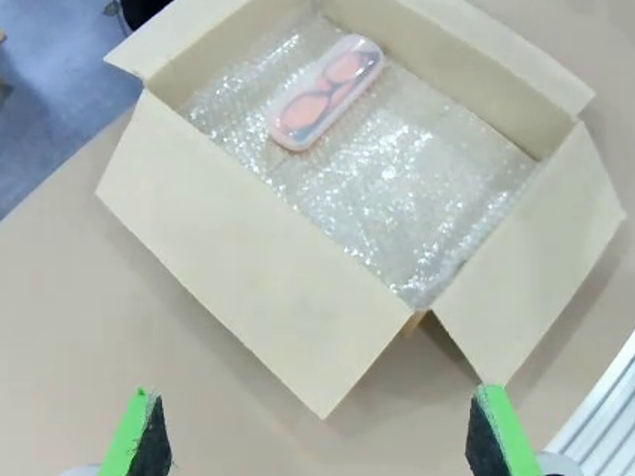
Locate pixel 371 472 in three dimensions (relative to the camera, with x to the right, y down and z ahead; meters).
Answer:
(0.051, 0.214, 0.467)

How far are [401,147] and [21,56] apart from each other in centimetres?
192.5

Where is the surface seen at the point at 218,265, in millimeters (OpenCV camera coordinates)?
(-90, 25, 492)

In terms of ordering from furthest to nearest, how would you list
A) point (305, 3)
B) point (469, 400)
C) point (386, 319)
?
point (305, 3) > point (469, 400) > point (386, 319)

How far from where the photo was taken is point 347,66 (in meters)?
0.599

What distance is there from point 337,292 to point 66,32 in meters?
1.976

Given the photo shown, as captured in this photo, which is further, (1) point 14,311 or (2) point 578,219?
(1) point 14,311

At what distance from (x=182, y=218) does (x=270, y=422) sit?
0.690 feet

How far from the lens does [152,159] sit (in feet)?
1.696

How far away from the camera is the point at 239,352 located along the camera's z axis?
20.25 inches

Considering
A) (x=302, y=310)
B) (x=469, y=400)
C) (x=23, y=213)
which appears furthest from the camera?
(x=23, y=213)

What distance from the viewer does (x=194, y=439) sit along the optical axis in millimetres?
484

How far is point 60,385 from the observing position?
50.9 centimetres

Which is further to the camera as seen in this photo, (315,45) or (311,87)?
(315,45)

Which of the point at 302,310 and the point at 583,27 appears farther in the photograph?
the point at 583,27

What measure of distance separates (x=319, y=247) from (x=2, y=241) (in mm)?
397

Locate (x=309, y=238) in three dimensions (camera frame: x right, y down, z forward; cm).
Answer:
(-0.6, 0.0, 45.0)

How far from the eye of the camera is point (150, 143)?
1.695 ft

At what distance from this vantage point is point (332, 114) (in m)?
0.578

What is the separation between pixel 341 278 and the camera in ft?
1.444

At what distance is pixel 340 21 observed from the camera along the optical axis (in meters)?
0.638

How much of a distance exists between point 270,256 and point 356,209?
12.8cm

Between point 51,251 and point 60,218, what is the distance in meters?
0.041
